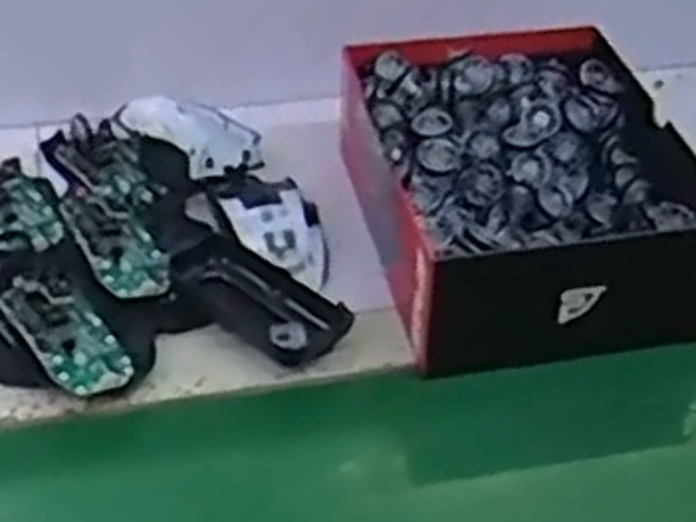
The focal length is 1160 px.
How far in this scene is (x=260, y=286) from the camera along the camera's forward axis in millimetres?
701

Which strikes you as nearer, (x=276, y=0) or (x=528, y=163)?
(x=528, y=163)

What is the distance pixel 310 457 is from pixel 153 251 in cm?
17.7

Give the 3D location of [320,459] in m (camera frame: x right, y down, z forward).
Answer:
(-0.015, 0.107, 0.625)

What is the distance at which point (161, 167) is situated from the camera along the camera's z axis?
2.574 ft

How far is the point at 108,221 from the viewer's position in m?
0.719

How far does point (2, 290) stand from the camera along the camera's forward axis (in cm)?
67.8

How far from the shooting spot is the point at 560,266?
63.2 centimetres

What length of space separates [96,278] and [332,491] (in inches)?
7.55

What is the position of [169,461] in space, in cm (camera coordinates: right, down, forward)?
(-9.4, 10.5, 61.2)

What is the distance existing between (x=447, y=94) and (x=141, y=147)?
0.211 metres

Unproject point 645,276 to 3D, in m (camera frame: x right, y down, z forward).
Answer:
(0.166, 0.009, 0.643)

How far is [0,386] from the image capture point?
2.146 ft

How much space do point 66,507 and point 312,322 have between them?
17.5 centimetres

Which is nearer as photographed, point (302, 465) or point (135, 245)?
point (302, 465)

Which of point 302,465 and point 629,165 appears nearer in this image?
point 302,465

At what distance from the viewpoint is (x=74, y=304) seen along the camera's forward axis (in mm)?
673

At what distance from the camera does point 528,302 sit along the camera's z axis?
2.122 feet

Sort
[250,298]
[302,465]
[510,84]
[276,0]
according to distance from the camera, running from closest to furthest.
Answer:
[302,465]
[250,298]
[510,84]
[276,0]

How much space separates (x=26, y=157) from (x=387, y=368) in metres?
0.334

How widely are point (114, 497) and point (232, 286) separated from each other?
0.158 meters

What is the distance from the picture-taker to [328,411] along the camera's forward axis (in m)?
0.636

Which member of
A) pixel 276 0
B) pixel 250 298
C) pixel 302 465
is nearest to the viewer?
pixel 302 465
